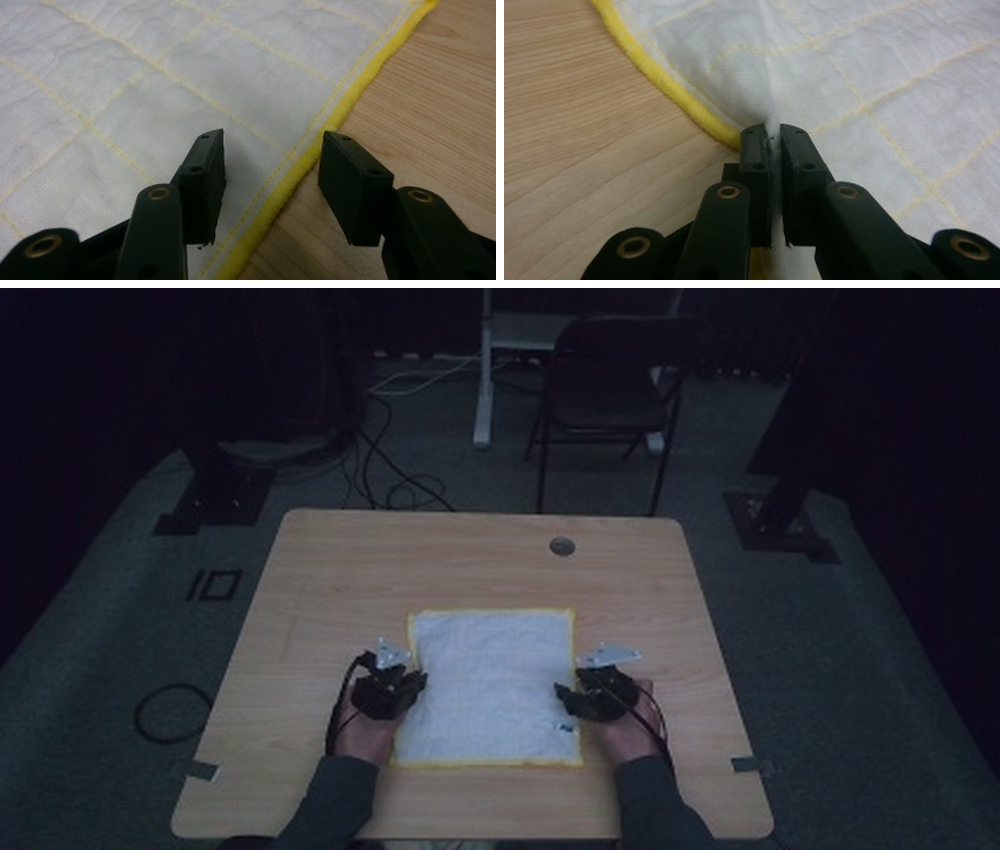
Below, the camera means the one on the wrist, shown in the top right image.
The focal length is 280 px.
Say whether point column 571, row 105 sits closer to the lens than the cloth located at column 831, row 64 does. yes
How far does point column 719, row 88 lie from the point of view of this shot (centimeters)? 10.6 cm
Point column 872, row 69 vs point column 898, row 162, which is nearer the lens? point column 898, row 162
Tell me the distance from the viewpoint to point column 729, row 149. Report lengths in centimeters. 10.5 cm
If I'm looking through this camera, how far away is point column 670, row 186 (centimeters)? 10.5 cm
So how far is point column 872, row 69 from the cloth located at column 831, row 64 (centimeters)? 2.2 cm
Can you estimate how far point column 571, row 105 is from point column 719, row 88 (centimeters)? 6.4 cm
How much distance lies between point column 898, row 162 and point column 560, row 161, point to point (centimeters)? 14.0 cm
